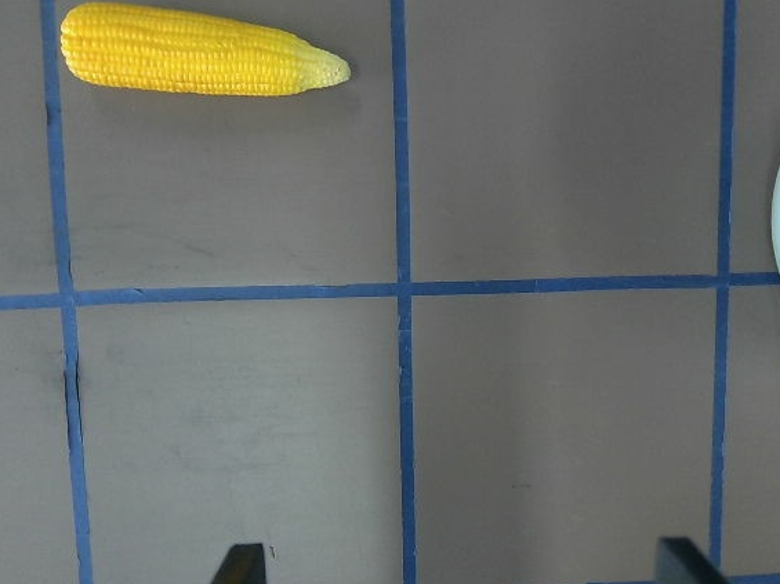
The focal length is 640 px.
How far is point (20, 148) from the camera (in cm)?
44.3
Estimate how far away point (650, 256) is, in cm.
47.4
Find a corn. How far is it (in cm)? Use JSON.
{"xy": [196, 69], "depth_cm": 40.7}
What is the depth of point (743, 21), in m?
0.46
